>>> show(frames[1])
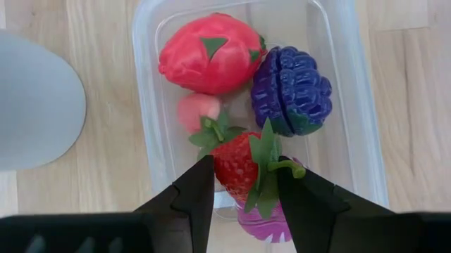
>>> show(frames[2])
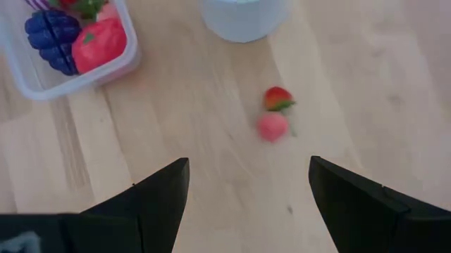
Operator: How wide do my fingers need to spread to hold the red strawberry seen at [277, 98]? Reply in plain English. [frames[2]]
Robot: About 28 mm, judging by the image.
